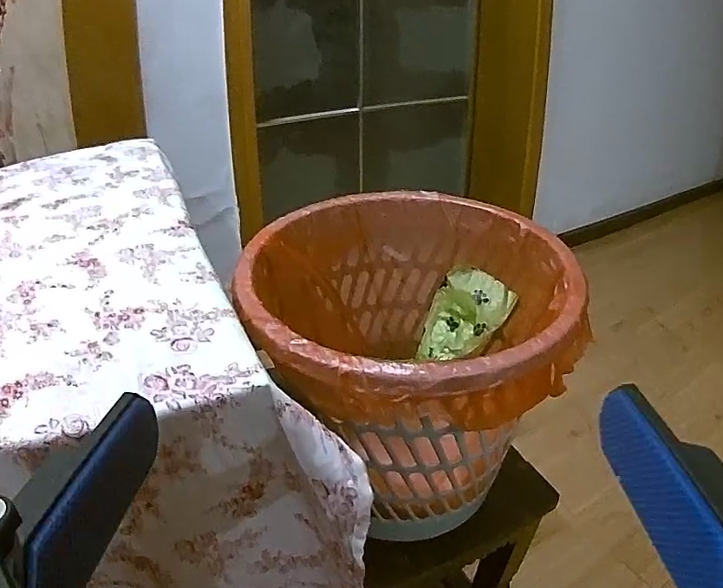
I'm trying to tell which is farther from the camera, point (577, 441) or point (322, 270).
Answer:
point (577, 441)
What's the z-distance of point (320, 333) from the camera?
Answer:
about 54.2 cm
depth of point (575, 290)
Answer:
about 38.3 cm
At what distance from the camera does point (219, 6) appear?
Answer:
about 101.6 cm
